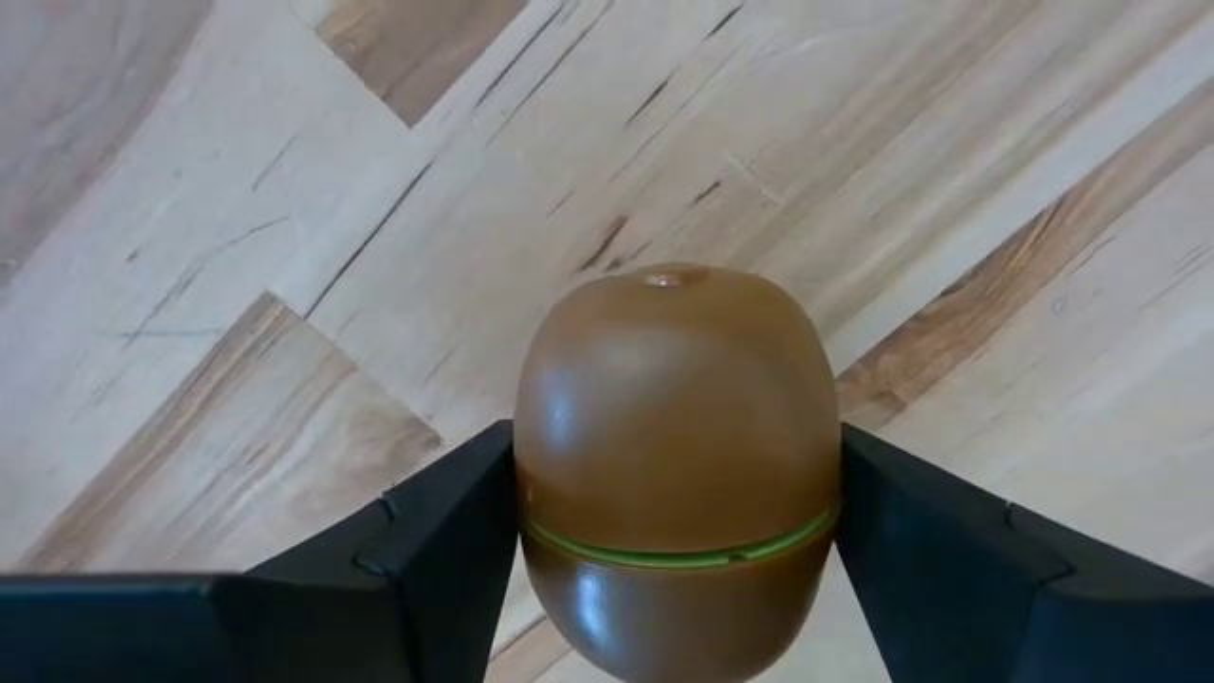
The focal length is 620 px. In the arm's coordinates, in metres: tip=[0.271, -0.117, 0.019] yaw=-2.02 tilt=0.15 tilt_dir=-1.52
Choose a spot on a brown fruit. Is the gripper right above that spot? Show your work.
Brown fruit: pixel (676, 414)
Going straight down, the gripper lands at: (667, 454)
Gap right in the picture: about -0.005 m
Gap up in the picture: about 0.020 m
Picture right, in the arm's axes = (cos(yaw), sin(yaw)) = (cos(-2.02), sin(-2.02)) = (-0.434, -0.901)
Picture up, in the arm's axes = (-sin(yaw), cos(yaw)) = (0.901, -0.434)
Move = gap right * picture right + gap up * picture up = -0.005 * (-0.434, -0.901) + 0.020 * (0.901, -0.434) = (0.020, -0.004) m
New position = tip + move = (0.271, -0.117) + (0.020, -0.004) = (0.291, -0.121) m
Distance to move = sqrt(0.020^2 + (-0.004)^2) = 0.02040 m
Lined up (within 0.02 m)? 0.02040 >= 0.02, so no
